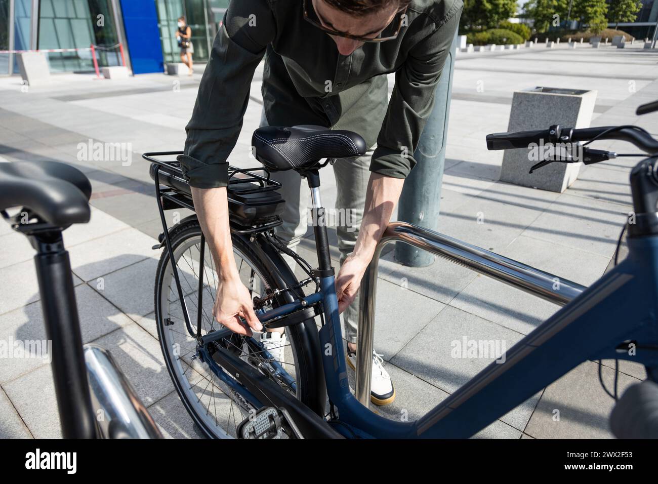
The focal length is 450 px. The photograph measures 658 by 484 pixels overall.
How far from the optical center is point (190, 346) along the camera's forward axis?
2.65 metres

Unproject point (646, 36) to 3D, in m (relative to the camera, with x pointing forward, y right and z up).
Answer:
(50.97, 36.10, 23.33)

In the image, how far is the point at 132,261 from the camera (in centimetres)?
373

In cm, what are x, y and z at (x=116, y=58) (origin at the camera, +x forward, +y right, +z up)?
(1811, -859, 739)

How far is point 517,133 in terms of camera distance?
45.6 inches

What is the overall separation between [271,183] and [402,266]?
6.77 ft

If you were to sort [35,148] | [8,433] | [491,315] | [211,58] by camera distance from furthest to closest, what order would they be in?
[35,148] → [491,315] → [8,433] → [211,58]

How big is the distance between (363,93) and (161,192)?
3.20ft

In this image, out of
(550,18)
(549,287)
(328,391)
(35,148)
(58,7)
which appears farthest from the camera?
(550,18)

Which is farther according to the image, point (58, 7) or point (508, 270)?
point (58, 7)

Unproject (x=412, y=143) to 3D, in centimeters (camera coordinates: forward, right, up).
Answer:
(168, 31, 37)

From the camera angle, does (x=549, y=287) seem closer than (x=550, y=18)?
Yes

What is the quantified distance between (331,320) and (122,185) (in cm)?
483

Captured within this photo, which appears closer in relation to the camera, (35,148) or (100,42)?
(35,148)

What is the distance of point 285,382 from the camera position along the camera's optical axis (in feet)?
6.00

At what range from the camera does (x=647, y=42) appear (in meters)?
39.0

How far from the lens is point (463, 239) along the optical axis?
4000 millimetres

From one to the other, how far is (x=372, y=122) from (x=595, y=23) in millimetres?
56861

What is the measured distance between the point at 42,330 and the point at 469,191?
439cm

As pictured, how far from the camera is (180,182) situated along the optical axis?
5.65ft

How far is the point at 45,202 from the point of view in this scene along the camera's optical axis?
2.36ft

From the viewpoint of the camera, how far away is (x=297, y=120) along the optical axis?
1.93m

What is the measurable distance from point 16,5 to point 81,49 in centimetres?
246
